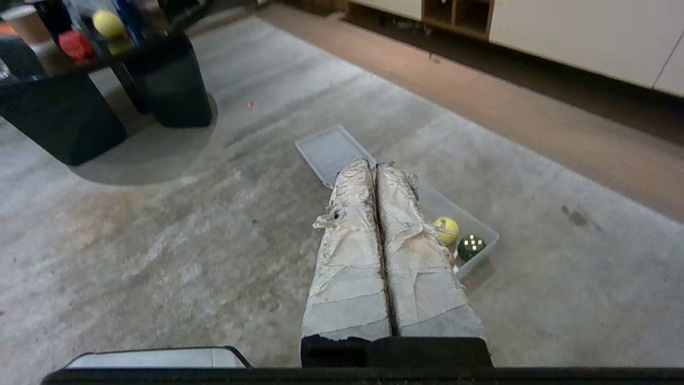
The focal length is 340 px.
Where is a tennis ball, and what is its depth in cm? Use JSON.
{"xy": [445, 223], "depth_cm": 83.8}
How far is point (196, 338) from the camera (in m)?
0.776
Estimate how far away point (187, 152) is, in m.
1.286
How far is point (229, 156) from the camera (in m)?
1.232
